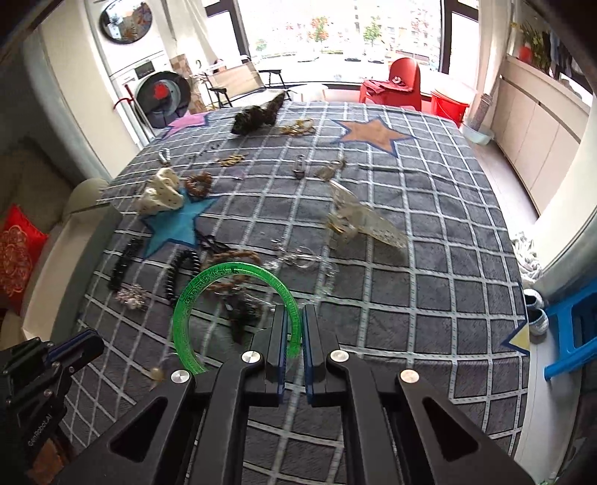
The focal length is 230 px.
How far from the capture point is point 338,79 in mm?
1572

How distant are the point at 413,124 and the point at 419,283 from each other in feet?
1.141

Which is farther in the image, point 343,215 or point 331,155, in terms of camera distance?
point 331,155

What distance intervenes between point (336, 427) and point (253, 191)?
0.270 meters

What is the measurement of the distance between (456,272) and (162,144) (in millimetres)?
620

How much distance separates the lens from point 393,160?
0.931 feet

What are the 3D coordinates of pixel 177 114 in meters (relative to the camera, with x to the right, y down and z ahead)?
(-0.946, -1.162, 1.468)

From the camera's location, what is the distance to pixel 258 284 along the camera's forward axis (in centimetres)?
20.9

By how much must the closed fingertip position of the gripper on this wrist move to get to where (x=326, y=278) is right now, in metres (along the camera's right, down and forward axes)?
(0.029, -0.016, 0.074)

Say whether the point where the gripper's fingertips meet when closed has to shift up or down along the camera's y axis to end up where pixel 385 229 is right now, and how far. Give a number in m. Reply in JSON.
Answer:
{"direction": "up", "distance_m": 0.061}

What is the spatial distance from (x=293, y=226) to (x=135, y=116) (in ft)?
4.503

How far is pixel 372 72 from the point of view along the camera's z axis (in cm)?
143.8

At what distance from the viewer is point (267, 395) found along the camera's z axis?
0.213ft

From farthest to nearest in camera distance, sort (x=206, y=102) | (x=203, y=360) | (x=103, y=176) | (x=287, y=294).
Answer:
(x=206, y=102) > (x=103, y=176) > (x=203, y=360) > (x=287, y=294)

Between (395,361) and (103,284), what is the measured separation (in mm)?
355

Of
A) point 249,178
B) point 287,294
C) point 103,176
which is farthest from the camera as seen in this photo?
point 103,176

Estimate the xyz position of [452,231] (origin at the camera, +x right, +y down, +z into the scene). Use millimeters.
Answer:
(178, -26, 209)

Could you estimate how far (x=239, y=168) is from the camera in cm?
31.8

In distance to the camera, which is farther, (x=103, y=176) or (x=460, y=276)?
(x=103, y=176)

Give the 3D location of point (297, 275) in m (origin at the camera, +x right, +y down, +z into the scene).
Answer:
(0.005, 0.018, 0.209)

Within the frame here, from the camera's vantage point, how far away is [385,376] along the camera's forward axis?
0.226 ft

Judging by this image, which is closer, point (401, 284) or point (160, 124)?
point (401, 284)

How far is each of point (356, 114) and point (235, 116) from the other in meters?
0.236

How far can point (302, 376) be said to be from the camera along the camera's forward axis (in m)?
0.160

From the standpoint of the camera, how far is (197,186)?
0.300 meters

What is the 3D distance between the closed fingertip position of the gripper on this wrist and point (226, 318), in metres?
0.091

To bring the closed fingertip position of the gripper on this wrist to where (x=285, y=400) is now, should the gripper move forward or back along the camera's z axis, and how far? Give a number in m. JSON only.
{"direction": "forward", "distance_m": 0.021}
